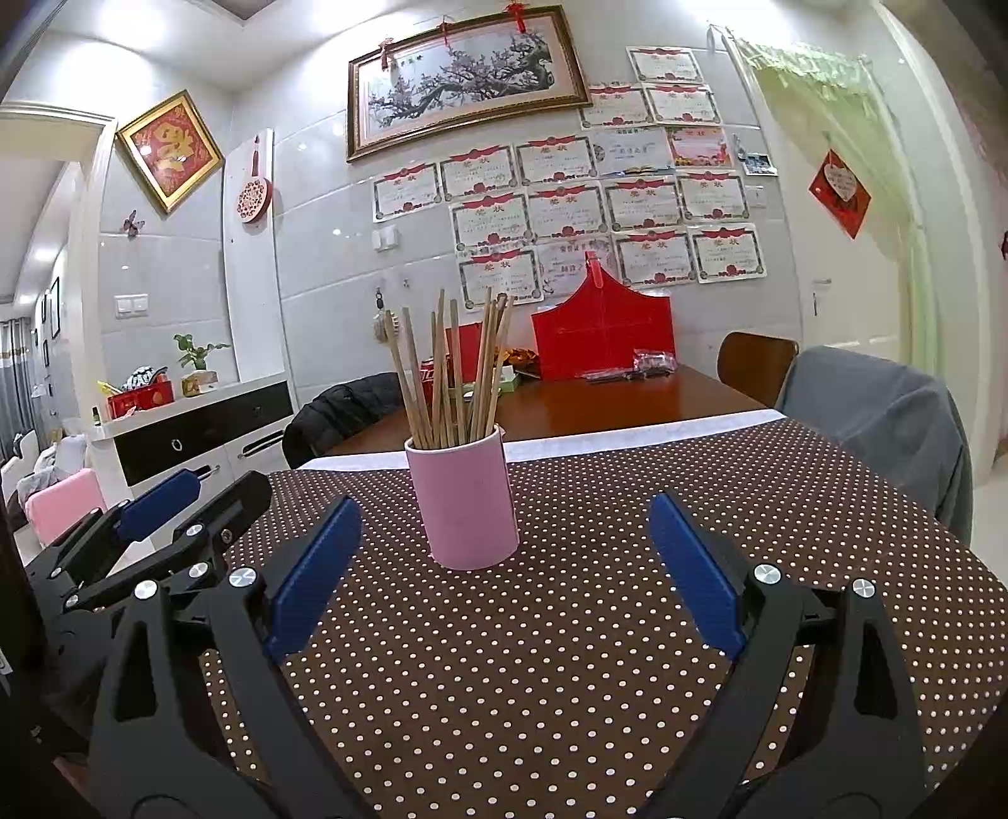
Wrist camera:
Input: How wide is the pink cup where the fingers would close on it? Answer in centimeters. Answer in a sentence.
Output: The estimated width of the pink cup is 7.5 cm.
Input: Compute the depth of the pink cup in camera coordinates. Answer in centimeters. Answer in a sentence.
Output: The range from the camera to the pink cup is 28.8 cm.
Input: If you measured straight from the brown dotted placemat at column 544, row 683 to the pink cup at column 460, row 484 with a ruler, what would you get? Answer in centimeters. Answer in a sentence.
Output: Taking depth into account, the brown dotted placemat at column 544, row 683 and the pink cup at column 460, row 484 are 15.9 cm apart.
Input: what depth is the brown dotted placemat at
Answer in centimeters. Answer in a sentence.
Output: The z-distance from the camera to the brown dotted placemat is 17.2 cm.
